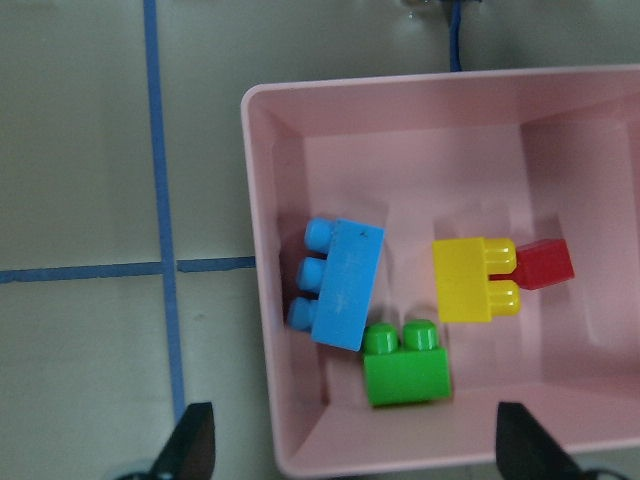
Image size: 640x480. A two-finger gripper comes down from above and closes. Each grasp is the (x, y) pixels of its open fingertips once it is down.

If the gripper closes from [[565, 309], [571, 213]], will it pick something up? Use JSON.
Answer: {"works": false, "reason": "slips"}

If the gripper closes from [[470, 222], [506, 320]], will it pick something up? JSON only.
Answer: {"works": true}

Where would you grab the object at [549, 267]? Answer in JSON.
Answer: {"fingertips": [[492, 224], [502, 322]]}

